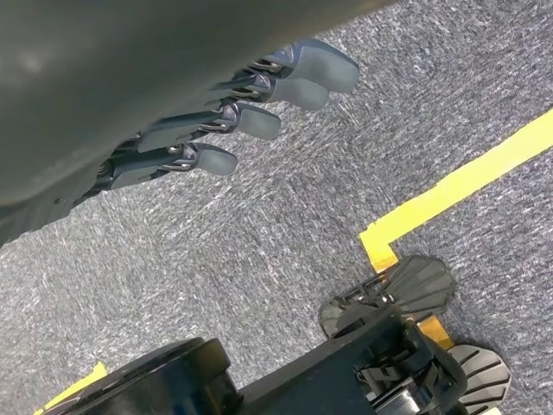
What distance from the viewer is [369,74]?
1.730ft

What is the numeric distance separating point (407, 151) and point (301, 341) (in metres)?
0.315

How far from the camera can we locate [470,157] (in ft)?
1.585

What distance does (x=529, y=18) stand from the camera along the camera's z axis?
18.14 inches

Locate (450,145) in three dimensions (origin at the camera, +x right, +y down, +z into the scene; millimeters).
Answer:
(229, -81, 491)

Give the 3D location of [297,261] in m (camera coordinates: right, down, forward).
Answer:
(0.032, 0.081, 0.562)

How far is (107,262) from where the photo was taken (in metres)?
0.686

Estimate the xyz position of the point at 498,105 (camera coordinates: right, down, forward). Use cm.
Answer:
(28.2, -12.9, 47.2)

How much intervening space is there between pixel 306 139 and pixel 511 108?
268 mm

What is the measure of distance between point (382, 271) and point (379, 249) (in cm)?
3.0

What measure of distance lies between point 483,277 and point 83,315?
684 millimetres

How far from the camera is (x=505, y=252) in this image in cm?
46.9

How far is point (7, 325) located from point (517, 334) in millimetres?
933

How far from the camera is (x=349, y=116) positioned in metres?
0.536

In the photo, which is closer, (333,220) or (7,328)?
(333,220)

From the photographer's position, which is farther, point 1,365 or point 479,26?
point 1,365

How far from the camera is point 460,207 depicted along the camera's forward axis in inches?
19.18

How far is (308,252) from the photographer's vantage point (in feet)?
1.825

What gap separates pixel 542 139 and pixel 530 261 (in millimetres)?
150

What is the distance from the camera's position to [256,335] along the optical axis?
0.583 m

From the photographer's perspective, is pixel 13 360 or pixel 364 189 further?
pixel 13 360
